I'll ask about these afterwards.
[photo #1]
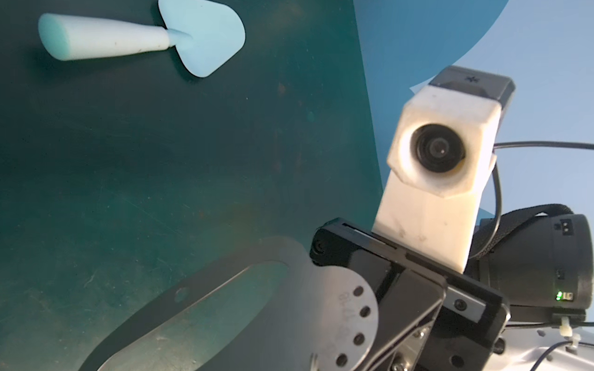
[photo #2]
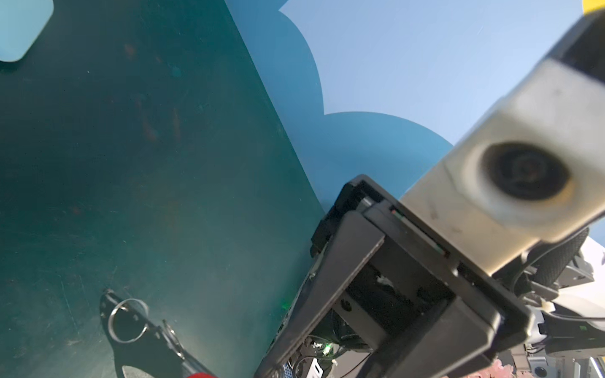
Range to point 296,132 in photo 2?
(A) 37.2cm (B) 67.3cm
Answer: B
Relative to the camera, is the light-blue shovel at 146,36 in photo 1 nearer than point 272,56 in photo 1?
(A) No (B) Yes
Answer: B
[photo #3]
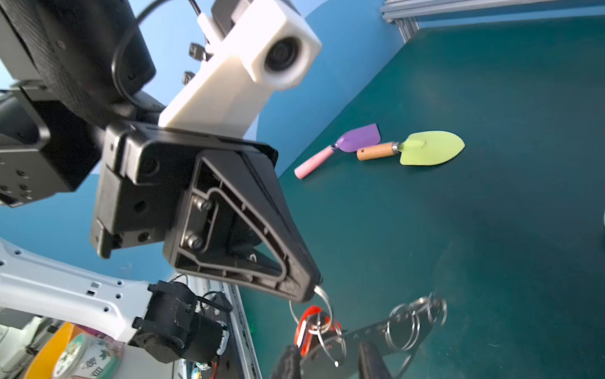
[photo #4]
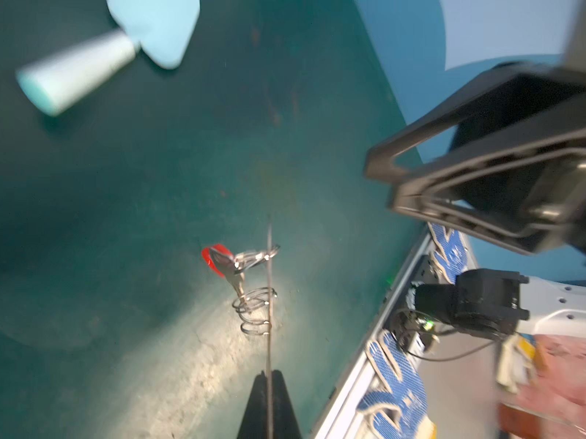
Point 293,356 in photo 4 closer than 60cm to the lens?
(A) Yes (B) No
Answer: A
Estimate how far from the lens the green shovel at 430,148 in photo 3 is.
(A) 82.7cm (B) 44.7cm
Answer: B
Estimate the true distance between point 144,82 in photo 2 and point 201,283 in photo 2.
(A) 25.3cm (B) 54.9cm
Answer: A
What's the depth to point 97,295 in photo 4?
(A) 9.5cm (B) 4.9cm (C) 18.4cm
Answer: C
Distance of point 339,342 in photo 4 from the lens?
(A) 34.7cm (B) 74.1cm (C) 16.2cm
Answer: A
